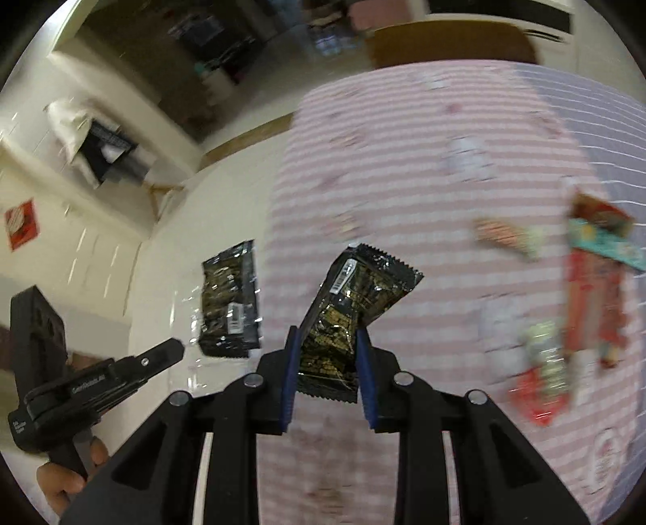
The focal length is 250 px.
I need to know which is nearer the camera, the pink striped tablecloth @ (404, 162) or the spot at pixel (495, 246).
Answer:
spot at pixel (495, 246)
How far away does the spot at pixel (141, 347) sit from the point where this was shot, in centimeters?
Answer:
149.8
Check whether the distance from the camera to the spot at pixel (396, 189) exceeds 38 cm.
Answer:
no
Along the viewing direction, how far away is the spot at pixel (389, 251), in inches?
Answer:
9.8
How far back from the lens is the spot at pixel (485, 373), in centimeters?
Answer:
17.3
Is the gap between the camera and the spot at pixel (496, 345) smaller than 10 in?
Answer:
yes
